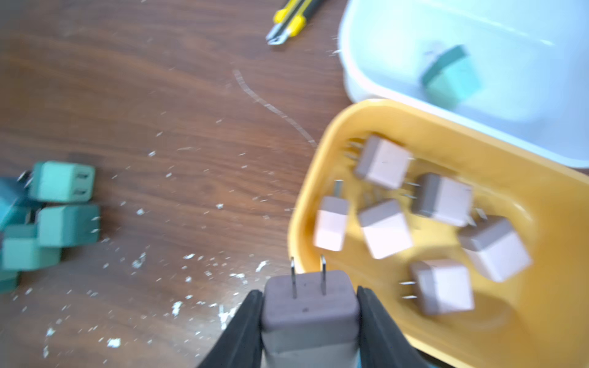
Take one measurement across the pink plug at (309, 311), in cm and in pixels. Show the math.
True size: about 3.6 cm
Endpoints: (261, 311), (359, 311)
Size in pixels = 359 - 261 = 98 px
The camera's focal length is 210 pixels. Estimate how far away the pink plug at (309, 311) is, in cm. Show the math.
Distance = focal length * true size / size in pixels = 210 * 3.6 / 98 = 7.7 cm
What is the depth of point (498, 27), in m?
0.222
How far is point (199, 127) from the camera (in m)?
0.267
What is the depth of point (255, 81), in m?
0.269
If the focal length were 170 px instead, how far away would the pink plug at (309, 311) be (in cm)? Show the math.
Distance = focal length * true size / size in pixels = 170 * 3.6 / 98 = 6.2 cm
